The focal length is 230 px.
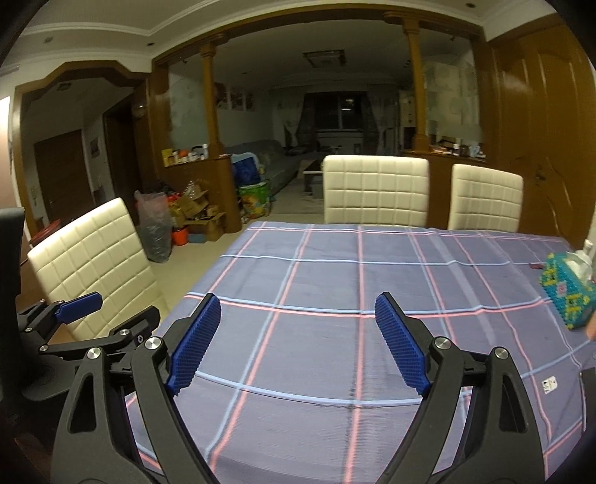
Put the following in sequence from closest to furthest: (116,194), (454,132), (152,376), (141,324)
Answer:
(152,376) < (141,324) < (454,132) < (116,194)

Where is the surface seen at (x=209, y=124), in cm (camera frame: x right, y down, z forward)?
(-92.1, -119.8, 208.1)

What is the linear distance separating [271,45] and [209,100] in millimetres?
1638

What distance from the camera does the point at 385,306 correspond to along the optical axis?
0.12m

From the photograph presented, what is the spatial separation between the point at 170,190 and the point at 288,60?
315.6 cm

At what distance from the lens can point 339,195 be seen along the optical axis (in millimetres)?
815

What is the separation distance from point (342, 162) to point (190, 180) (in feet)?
7.04

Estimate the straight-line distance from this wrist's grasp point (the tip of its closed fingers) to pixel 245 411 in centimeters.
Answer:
22.1

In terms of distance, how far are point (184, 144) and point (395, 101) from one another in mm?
4786

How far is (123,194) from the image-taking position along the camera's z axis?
2.82 metres

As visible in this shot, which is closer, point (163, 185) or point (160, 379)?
point (160, 379)

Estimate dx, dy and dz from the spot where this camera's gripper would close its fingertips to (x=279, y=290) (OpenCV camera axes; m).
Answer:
(-0.038, 0.068, 0.325)

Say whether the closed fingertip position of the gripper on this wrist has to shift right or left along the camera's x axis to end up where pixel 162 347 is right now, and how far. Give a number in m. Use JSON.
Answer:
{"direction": "left", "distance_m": 0.057}

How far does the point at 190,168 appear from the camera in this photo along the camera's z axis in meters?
2.31

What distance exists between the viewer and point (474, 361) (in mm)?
67

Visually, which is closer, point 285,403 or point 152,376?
point 152,376

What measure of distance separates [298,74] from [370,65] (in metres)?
1.68

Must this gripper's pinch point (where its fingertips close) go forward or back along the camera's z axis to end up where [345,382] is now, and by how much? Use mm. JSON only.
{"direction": "forward", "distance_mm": 134}

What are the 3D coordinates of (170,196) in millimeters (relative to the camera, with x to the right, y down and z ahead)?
(-1433, -473, 2281)

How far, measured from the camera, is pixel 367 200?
80.6 centimetres

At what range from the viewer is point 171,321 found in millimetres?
377

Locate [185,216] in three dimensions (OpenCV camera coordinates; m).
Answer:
(-1.239, -0.242, 2.331)

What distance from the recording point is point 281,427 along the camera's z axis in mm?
208

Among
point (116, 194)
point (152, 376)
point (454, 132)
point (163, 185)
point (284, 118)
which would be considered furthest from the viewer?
point (284, 118)

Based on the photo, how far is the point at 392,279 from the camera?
456 mm

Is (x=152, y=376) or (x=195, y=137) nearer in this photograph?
(x=152, y=376)

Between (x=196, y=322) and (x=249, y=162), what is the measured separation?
2968 mm
